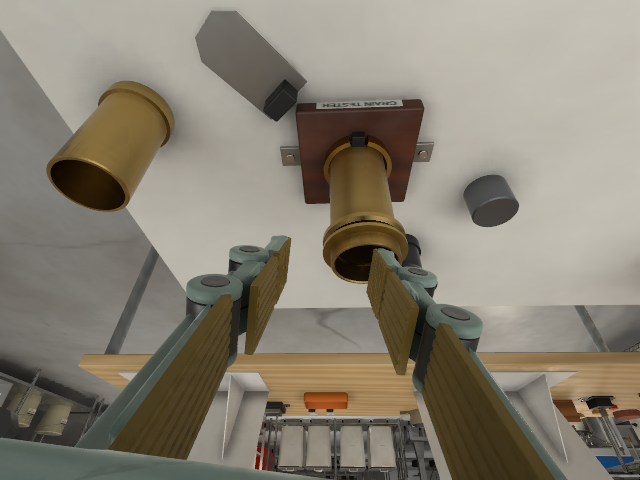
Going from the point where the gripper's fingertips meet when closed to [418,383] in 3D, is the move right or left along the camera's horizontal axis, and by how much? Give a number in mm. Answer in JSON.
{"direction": "right", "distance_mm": 34}

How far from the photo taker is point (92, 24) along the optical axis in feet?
0.856

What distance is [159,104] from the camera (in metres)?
0.301

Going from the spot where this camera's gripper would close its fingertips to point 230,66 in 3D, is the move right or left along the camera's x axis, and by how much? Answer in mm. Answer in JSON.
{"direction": "left", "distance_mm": 85}

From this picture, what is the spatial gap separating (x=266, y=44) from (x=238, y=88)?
4.8 centimetres

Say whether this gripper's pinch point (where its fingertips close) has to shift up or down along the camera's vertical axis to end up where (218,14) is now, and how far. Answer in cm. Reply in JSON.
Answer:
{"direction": "up", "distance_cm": 20.1}

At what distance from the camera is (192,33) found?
10.44 inches

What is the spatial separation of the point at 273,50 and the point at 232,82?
0.160 feet

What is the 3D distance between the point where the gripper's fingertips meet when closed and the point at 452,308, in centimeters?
8.4

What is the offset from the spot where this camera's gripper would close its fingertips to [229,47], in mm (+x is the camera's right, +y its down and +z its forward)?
(-82, -185, 73)

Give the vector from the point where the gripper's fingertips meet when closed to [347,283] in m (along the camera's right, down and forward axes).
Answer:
(0.042, 0.053, 0.361)

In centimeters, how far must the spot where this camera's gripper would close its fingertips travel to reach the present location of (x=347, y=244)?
5.0

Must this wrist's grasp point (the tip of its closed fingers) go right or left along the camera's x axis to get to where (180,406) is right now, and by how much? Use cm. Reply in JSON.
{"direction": "left", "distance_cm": 3.9}

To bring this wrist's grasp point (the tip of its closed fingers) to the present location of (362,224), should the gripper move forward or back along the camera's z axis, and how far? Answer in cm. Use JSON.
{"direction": "forward", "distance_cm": 4.1}

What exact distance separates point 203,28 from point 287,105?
0.087 meters

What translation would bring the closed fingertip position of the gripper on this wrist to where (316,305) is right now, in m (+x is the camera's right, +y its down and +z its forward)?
(-0.013, 0.104, 0.424)

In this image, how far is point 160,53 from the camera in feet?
0.909

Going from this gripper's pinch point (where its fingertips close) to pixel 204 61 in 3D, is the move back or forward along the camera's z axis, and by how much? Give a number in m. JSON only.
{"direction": "forward", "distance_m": 0.081}

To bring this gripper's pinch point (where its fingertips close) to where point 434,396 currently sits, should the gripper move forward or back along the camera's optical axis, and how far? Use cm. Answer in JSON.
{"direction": "back", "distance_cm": 8.7}

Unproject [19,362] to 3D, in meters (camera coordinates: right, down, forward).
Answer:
(-3.214, 1.310, 3.437)
